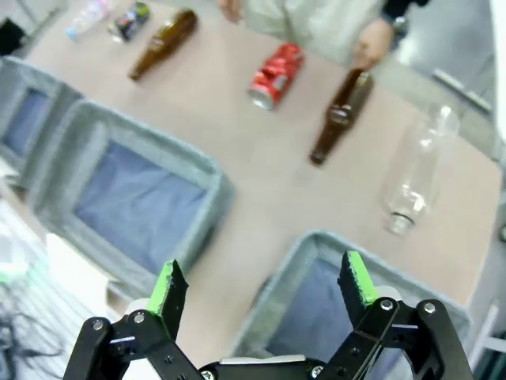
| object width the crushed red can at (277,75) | 59 mm |
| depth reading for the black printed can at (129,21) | 522 mm |
